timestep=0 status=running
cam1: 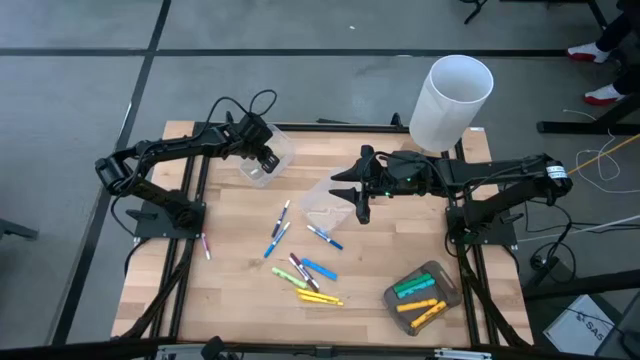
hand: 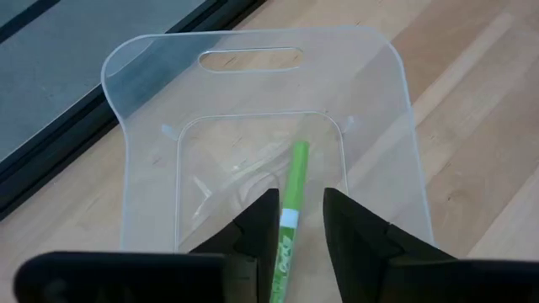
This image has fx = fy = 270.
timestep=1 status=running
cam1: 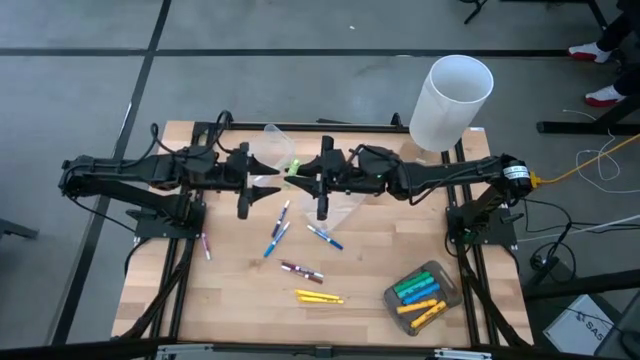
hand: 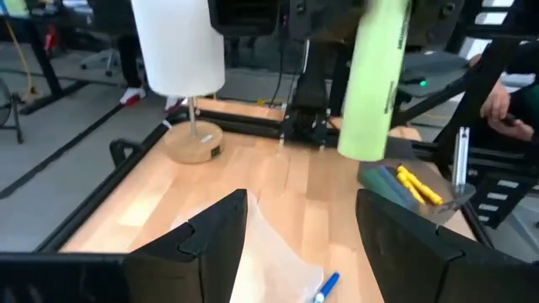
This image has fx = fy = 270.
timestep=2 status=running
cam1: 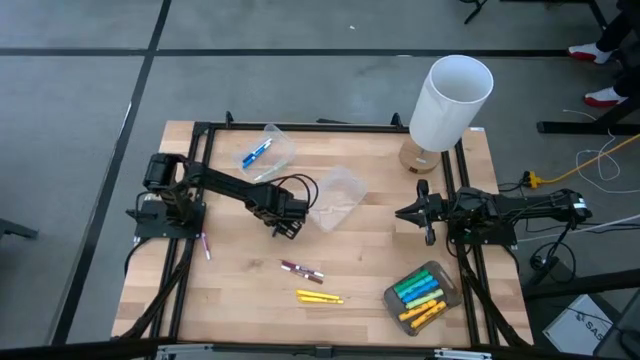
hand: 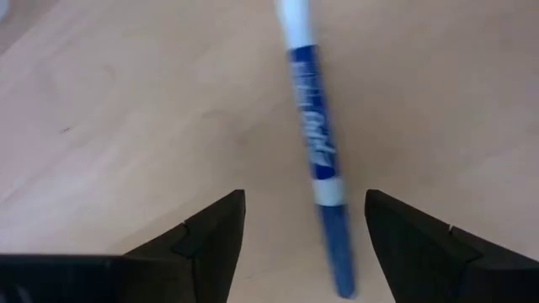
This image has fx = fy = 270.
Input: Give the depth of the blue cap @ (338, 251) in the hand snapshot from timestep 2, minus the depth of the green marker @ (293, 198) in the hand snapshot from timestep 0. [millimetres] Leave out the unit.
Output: -55
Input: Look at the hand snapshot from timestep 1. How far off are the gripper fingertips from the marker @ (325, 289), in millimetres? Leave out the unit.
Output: 358
